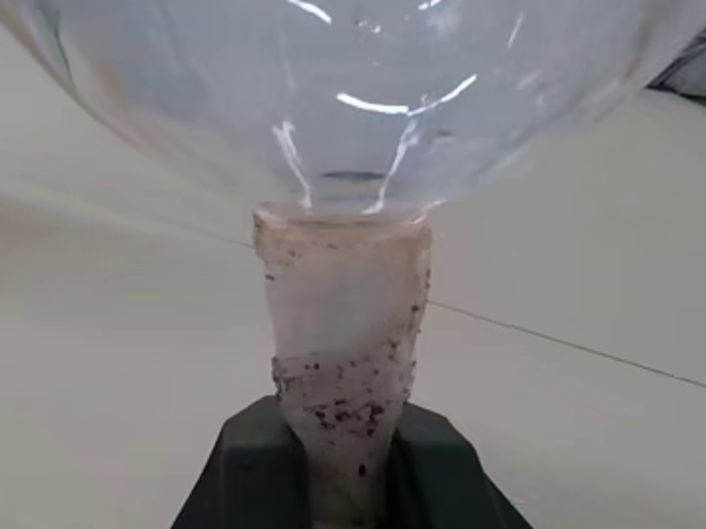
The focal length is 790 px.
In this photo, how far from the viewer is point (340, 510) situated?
0.257ft

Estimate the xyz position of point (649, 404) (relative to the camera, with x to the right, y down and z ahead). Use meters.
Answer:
(0.067, 0.033, 0.189)

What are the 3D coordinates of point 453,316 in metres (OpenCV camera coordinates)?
(0.027, 0.015, 0.225)

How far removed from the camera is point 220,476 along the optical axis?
72mm

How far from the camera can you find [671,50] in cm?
8.8

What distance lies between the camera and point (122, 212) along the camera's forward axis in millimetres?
291

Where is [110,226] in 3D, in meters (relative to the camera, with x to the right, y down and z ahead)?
(-0.088, -0.014, 0.279)

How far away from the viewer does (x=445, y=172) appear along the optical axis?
0.078 m

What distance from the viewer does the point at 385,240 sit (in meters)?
0.071

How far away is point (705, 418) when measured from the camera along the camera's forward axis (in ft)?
0.605

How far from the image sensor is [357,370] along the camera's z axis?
2.89 inches

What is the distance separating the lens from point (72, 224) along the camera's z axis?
11.08 inches
